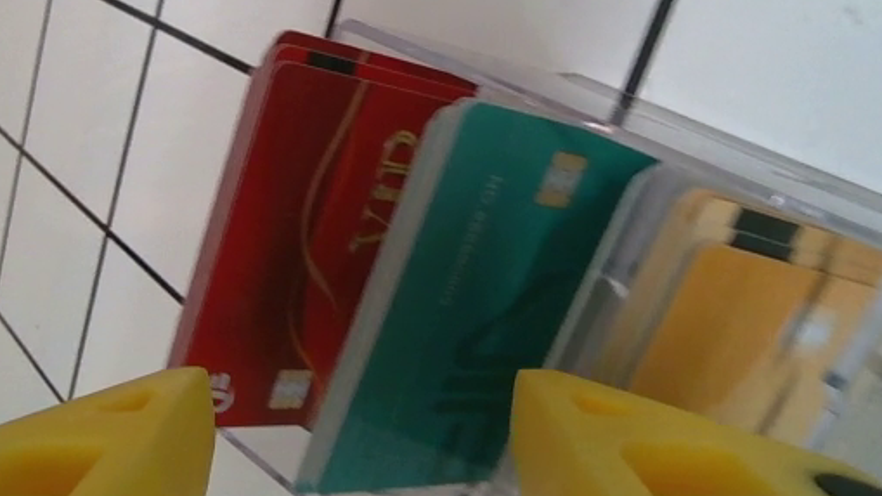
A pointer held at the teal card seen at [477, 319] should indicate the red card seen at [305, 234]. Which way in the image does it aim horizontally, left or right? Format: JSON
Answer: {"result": "left"}
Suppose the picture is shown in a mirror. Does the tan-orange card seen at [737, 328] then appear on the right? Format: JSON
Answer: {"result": "no"}
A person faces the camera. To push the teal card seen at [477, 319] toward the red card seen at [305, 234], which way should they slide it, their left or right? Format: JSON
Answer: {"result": "right"}
